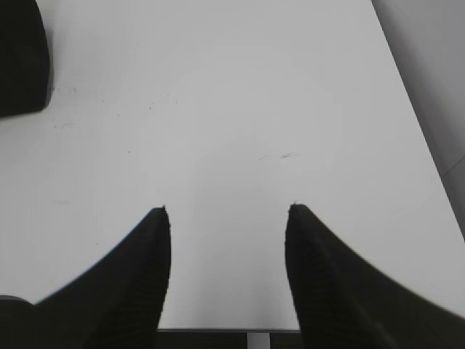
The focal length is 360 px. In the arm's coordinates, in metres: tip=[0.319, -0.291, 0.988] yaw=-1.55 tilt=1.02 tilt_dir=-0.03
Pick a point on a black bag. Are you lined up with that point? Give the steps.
Black bag: pixel (22, 59)
Going straight down, the gripper lands at: (209, 337)
Error right in the image ≈ -0.202 m
Error up in the image ≈ 0.258 m
Image right, in the arm's axes = (cos(yaw), sin(yaw)) = (cos(-1.55), sin(-1.55)) = (0.021, -1.000)
Image up, in the arm's axes = (-sin(yaw), cos(yaw)) = (1.000, 0.021)
Move = error right × image right + error up × image up = -0.202 × (0.021, -1.000) + 0.258 × (1.000, 0.021) = (0.254, 0.207) m
Goal = tip + move = (0.319, -0.291) + (0.254, 0.207) = (0.573, -0.084) m
Distance to move = √(0.254² + 0.207²) = 0.328 m
Lined up (within 0.02 m)? 0.328 ≥ 0.02, so no
